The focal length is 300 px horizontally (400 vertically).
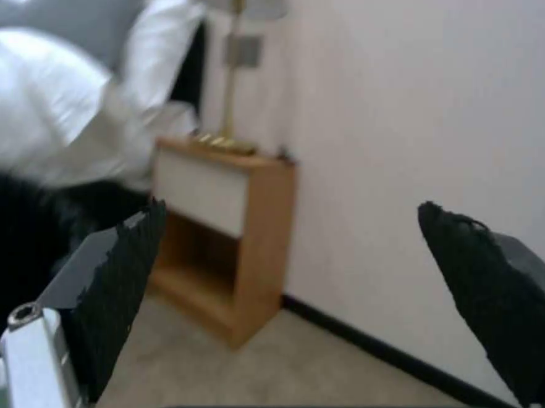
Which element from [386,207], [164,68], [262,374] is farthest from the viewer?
[164,68]

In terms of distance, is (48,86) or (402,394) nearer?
(48,86)

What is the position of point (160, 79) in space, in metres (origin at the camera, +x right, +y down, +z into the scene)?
(-0.414, -0.347, 1.113)

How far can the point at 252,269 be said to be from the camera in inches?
36.51

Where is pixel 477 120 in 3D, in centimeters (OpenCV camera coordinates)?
(57.0, -17.5, 84.9)

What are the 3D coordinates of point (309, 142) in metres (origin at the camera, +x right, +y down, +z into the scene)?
(0.135, -0.167, 1.097)

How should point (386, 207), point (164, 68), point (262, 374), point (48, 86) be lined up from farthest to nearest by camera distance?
point (164, 68) → point (386, 207) → point (262, 374) → point (48, 86)

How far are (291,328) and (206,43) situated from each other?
93.7 centimetres

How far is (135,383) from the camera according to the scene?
0.738m

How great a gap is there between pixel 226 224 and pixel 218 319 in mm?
235

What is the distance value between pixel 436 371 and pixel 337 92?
740 millimetres

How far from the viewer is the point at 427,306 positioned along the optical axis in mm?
935

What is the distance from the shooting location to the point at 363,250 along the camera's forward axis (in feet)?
3.356

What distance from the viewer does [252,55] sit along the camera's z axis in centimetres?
119.4

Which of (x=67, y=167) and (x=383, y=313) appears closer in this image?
(x=67, y=167)

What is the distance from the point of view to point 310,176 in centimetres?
110.1

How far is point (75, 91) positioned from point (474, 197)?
3.550 ft

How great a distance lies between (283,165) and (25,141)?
683 millimetres

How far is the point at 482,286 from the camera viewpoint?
0.293ft

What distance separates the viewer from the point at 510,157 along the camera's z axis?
81.8 centimetres

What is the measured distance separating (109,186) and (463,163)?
105.9 cm

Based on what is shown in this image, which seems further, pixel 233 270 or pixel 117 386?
pixel 233 270

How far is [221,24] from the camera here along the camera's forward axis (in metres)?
1.245
